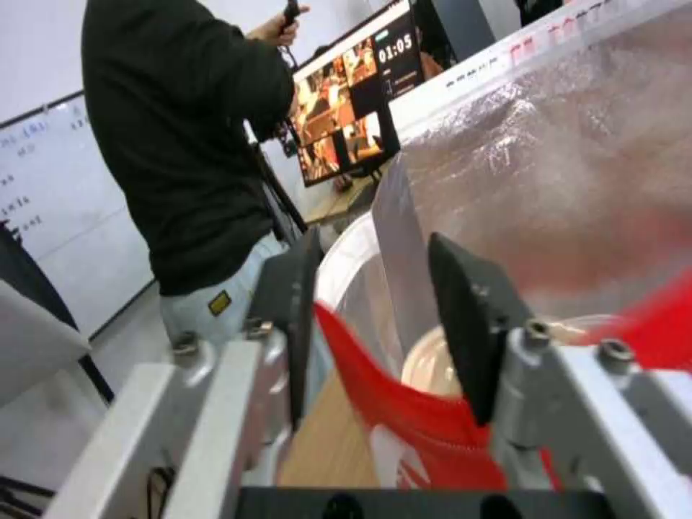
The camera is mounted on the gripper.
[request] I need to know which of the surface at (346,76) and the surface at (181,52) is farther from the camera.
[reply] The surface at (346,76)
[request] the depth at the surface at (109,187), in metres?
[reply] 2.072 m
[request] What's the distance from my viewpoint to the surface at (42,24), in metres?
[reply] 1.946 m
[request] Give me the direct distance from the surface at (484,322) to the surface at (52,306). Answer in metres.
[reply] 1.489 m
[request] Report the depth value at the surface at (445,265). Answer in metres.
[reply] 0.120 m
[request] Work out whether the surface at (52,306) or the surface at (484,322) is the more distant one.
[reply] The surface at (52,306)
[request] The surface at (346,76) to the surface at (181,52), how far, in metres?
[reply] 0.811 m
